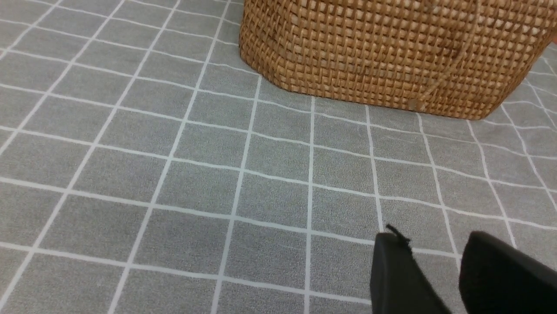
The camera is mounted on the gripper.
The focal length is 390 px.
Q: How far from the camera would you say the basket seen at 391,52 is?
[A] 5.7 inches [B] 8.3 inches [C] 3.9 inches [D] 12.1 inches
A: D
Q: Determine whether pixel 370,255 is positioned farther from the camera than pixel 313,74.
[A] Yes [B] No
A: B
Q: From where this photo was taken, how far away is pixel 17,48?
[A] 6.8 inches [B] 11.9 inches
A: B
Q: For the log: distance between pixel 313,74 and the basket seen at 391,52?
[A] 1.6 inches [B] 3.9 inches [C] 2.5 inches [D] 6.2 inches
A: C
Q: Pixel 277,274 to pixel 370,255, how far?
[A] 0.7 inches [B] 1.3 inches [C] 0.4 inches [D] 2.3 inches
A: D
